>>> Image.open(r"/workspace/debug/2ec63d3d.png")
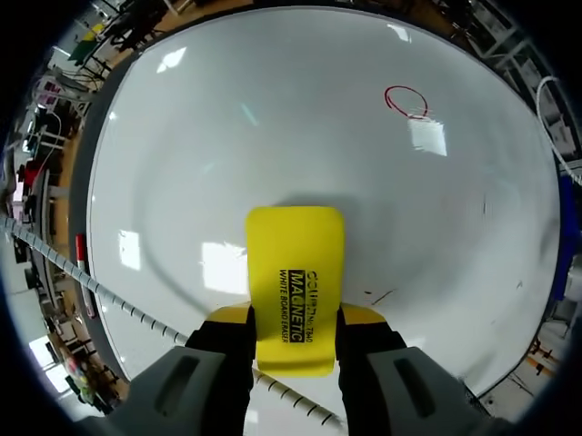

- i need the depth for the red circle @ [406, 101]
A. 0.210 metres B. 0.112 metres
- B.
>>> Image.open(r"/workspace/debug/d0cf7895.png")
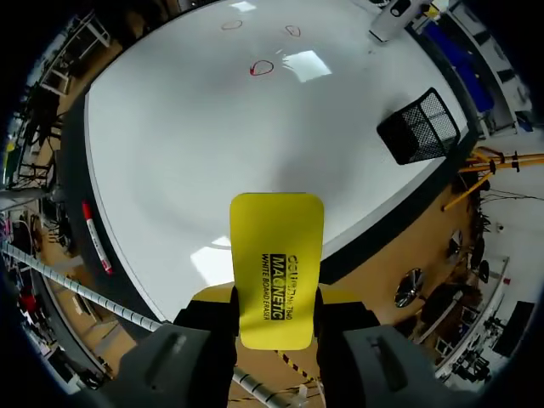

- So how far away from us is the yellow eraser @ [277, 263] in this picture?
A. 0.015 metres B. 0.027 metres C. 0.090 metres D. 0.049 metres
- C.
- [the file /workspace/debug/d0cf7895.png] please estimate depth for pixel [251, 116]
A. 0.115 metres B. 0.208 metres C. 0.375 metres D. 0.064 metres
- B.
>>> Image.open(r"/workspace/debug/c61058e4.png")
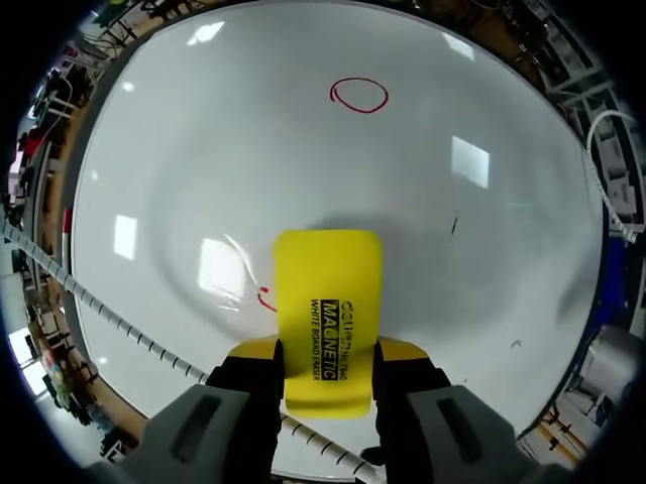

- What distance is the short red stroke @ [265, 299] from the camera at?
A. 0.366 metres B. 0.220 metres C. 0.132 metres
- C.
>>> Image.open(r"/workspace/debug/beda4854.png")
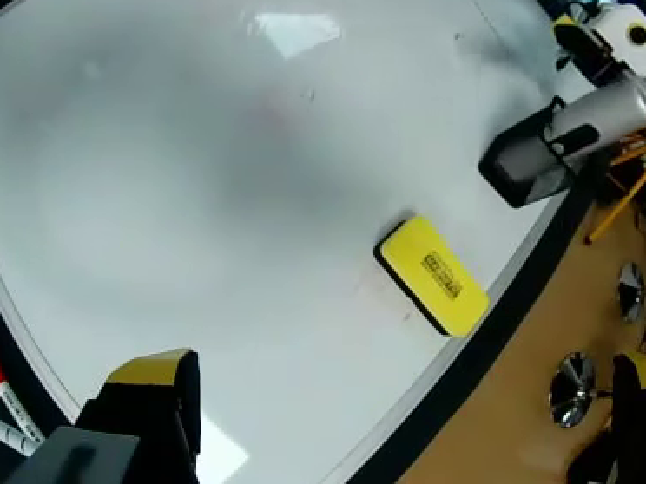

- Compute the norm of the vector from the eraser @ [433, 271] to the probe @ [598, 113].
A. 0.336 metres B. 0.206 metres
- B.
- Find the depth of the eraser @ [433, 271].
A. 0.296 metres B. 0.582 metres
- A.
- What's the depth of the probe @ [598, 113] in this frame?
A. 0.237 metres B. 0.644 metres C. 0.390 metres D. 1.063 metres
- A.
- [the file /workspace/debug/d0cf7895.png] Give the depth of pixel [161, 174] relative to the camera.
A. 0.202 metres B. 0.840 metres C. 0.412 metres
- A.
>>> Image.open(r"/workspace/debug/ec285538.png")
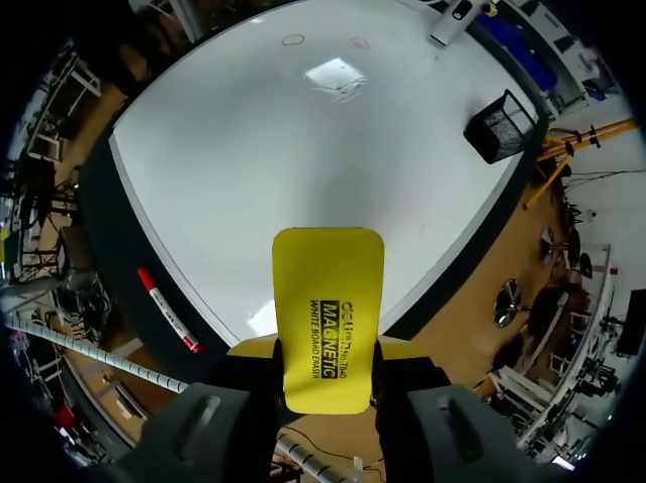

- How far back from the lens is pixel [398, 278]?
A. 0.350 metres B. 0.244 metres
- B.
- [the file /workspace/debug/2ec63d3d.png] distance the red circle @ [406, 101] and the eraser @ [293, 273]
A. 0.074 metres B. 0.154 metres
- B.
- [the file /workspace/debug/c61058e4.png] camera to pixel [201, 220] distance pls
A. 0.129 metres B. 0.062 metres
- A.
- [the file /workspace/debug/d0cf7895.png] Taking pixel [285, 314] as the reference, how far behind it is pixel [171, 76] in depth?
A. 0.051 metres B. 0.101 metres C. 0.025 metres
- B.
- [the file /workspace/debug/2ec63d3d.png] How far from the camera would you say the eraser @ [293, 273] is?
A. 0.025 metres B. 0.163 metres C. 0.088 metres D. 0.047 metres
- C.
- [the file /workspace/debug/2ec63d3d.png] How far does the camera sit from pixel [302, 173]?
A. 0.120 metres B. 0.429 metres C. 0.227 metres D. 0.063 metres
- A.
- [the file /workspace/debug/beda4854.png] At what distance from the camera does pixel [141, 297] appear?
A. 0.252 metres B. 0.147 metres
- A.
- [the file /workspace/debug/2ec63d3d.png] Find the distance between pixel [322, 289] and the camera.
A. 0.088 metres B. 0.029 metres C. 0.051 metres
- A.
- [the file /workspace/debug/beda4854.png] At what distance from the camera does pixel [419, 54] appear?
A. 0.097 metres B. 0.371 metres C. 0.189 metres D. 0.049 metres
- B.
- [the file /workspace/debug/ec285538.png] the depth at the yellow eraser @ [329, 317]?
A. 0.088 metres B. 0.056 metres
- A.
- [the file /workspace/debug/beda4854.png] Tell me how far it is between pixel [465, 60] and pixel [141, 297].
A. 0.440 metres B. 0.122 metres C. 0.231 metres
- A.
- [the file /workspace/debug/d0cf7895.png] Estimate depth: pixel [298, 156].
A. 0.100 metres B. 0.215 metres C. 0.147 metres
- B.
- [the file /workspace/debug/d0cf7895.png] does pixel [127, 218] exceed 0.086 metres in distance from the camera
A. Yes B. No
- A.
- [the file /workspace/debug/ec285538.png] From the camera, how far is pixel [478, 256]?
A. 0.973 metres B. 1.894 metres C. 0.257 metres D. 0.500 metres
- C.
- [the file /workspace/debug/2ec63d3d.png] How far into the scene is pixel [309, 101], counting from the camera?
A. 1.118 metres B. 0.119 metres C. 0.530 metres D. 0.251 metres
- B.
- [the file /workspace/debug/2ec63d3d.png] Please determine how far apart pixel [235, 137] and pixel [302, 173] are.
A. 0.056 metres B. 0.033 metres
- A.
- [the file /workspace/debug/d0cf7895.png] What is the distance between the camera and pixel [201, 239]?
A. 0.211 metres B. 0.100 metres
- A.
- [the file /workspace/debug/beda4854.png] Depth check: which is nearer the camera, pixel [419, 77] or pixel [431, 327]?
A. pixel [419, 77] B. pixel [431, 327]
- B.
